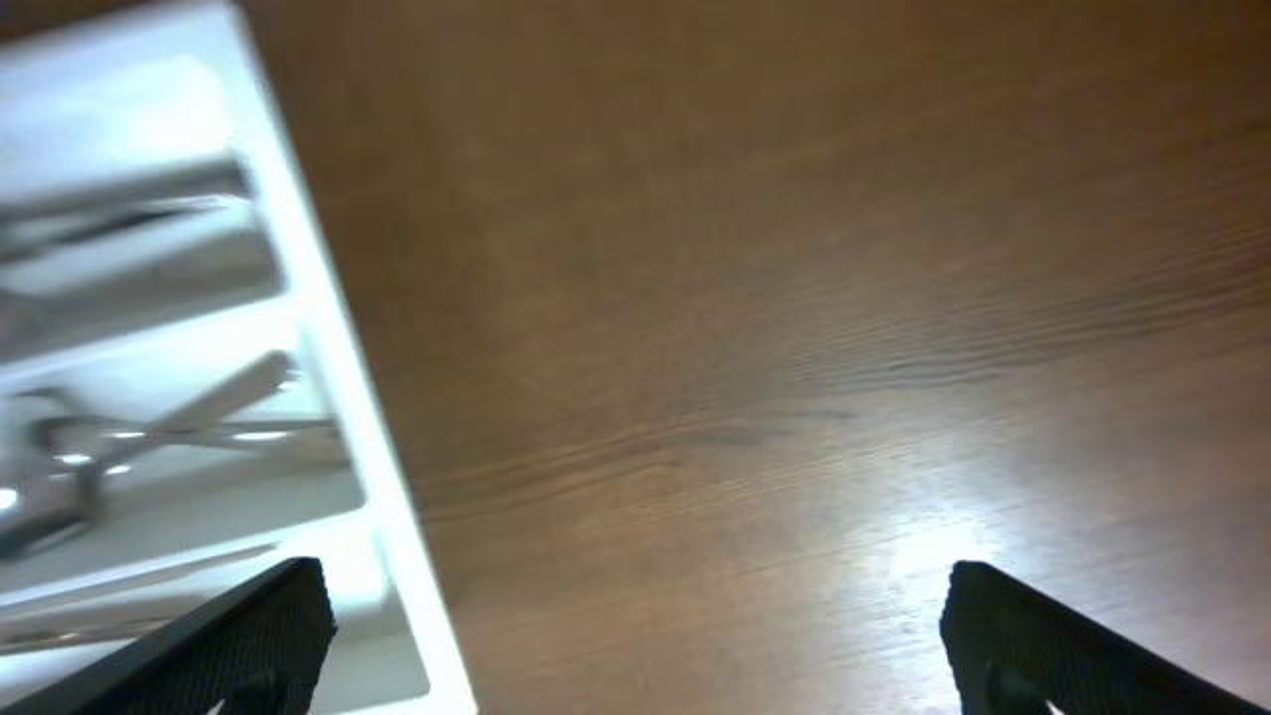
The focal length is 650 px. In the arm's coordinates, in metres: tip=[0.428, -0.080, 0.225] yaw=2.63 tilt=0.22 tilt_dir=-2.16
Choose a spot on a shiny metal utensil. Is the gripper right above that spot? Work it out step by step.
Shiny metal utensil: at (54, 509)
Going straight down, the gripper lands at: (624, 329)
Gap right in the picture ≈ -0.297 m
Gap up in the picture ≈ -0.096 m
Picture right, in the arm's axes = (cos(yaw), sin(yaw)) = (cos(2.63), sin(2.63)) = (-0.872, 0.490)
Picture up, in the arm's axes = (-sin(yaw), cos(yaw)) = (-0.490, -0.872)
Move = gap right × picture right + gap up × picture up = -0.297 × (-0.872, 0.490) + (-0.096) × (-0.490, -0.872) = (0.306, -0.062) m
Goal = tip + move = (0.428, -0.080) + (0.306, -0.062) = (0.734, -0.142) m
Length of the move = √(0.306² + (-0.062)²) = 0.312 m
Lined up (within 0.02 m)? 0.312 ≥ 0.02, so no
